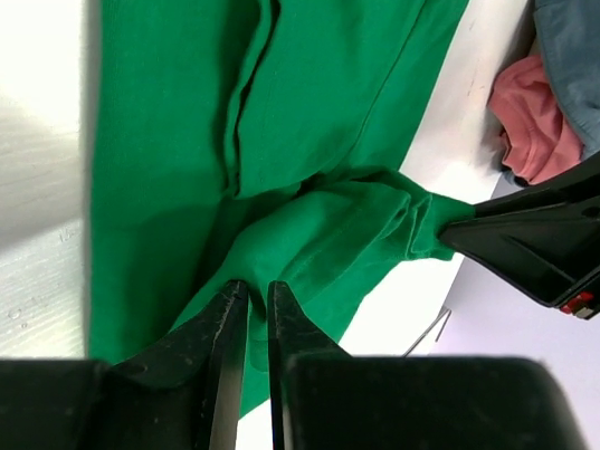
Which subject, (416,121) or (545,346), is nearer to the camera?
(416,121)

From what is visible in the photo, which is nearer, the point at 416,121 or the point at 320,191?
the point at 320,191

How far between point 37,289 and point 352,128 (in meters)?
0.17

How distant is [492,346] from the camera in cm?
87.0

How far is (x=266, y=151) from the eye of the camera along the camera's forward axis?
0.19 m

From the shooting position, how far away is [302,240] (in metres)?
0.19

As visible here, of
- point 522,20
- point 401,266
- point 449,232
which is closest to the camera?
point 449,232

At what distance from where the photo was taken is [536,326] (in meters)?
0.80

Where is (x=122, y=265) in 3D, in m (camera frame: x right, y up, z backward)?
(-0.068, -0.015, -0.164)

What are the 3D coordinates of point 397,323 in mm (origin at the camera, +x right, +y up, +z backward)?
(133, -135, -607)

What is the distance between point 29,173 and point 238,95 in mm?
75

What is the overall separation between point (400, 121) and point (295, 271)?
0.459 ft

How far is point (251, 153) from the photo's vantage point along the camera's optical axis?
0.588ft

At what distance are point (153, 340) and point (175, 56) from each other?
0.405 ft

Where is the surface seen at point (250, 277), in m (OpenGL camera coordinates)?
(-0.019, -0.020, -0.164)

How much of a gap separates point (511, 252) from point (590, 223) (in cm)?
4.4

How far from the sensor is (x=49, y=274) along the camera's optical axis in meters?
0.14

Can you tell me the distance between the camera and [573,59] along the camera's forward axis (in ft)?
1.30

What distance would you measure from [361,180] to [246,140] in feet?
0.37

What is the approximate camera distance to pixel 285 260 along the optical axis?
7.28 inches

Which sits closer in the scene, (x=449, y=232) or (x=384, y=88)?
(x=384, y=88)

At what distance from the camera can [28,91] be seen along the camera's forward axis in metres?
0.12

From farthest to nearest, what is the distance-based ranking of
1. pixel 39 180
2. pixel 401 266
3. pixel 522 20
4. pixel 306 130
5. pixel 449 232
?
pixel 401 266, pixel 522 20, pixel 449 232, pixel 306 130, pixel 39 180
